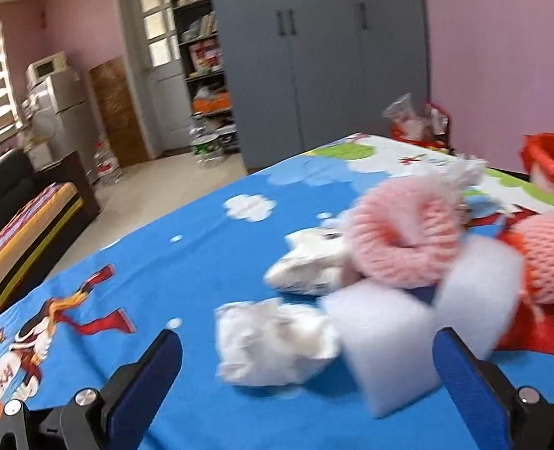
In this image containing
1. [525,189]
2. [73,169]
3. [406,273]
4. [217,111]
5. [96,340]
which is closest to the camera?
[406,273]

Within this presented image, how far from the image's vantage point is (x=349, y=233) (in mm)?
217

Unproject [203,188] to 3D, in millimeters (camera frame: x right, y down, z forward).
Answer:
(-519, -262, 2112)

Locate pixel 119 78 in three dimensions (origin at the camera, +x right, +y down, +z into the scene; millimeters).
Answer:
(-1665, -1537, 2609)

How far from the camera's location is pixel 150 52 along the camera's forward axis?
266.3cm

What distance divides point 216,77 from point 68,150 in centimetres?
169.2

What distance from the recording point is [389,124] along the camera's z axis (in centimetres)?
172.7

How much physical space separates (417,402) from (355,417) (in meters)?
0.042

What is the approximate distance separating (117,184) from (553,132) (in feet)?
10.262

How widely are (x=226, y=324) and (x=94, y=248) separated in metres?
1.883

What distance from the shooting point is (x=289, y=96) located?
1.723 meters

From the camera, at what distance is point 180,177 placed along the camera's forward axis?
2395 millimetres

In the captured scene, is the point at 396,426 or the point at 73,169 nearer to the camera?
the point at 396,426

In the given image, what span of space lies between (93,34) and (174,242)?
3417 millimetres

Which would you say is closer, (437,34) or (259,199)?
(259,199)

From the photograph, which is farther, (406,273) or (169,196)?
(169,196)

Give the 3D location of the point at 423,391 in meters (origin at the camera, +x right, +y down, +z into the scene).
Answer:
(0.092, 0.106, 0.157)

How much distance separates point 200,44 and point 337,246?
2.570 metres

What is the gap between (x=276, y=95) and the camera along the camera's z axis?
1.722 m

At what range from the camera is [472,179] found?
0.982 ft

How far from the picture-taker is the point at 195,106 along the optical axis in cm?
234.7

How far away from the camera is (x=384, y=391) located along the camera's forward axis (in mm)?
153

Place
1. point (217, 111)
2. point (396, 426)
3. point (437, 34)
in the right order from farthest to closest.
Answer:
1. point (217, 111)
2. point (437, 34)
3. point (396, 426)
